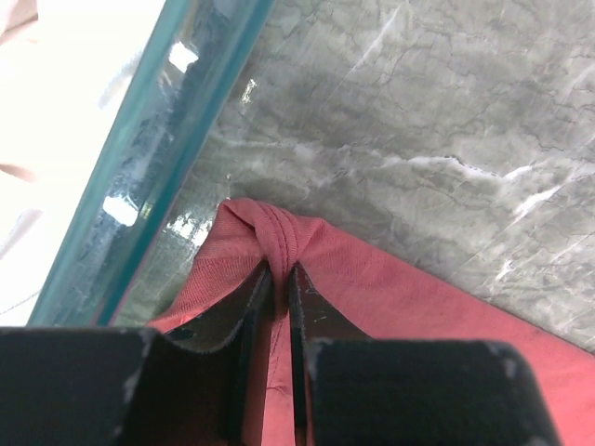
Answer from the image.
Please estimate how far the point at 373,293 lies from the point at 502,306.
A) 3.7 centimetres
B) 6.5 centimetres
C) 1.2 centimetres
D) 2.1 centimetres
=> B
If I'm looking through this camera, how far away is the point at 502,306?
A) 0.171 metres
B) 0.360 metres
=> A
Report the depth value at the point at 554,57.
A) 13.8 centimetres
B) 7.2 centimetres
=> A
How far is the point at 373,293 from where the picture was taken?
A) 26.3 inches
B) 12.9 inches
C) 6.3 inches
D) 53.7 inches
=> C
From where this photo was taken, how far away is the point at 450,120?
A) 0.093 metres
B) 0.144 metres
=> B
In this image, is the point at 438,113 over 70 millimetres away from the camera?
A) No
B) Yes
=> B
